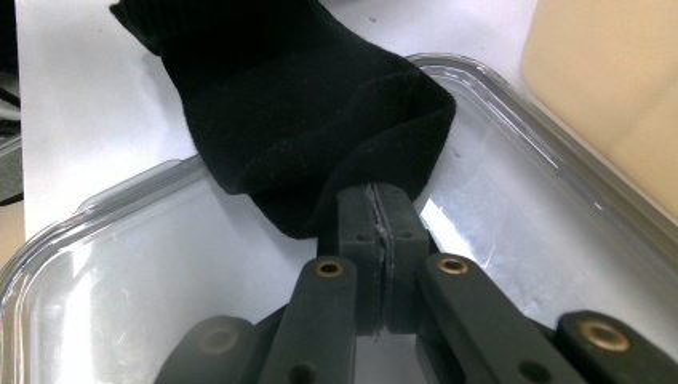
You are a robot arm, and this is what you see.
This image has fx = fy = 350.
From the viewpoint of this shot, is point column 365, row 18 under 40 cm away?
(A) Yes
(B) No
A
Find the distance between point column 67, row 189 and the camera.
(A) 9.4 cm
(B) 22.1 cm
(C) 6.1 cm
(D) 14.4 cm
D
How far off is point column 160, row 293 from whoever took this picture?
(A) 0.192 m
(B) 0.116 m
B
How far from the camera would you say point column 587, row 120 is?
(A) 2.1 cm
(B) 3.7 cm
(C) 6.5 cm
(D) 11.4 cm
D
